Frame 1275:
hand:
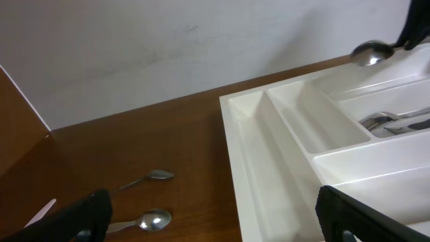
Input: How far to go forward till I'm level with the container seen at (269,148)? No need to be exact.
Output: 24 centimeters
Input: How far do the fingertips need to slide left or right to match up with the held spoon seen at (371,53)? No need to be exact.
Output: right: 24 centimeters
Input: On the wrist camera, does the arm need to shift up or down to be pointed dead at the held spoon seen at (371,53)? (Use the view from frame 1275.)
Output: up
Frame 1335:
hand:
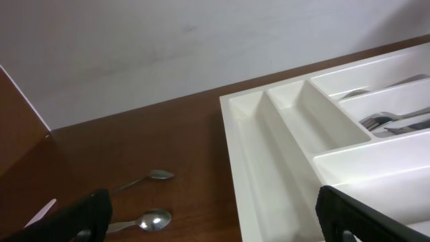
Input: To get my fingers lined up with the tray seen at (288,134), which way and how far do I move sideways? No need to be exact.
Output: right: 10 centimeters
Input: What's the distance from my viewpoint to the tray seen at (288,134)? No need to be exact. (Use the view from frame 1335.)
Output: 31 centimeters
